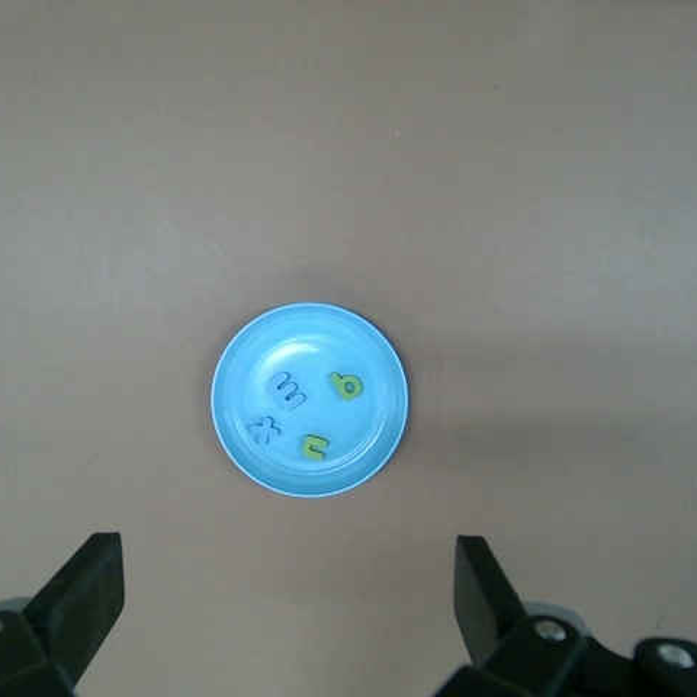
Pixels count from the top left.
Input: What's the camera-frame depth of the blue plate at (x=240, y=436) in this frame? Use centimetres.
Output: 59.1 centimeters.
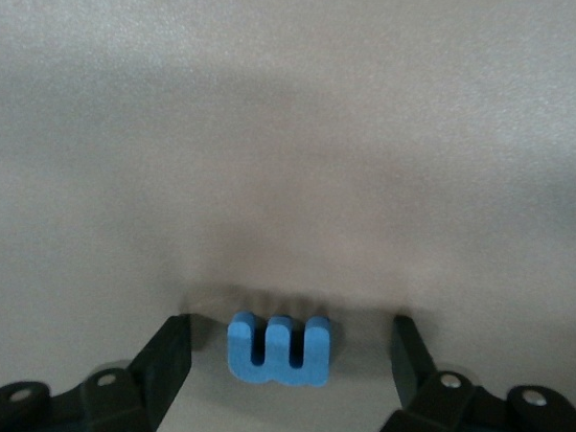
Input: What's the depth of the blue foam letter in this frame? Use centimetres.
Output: 14.2 centimeters.
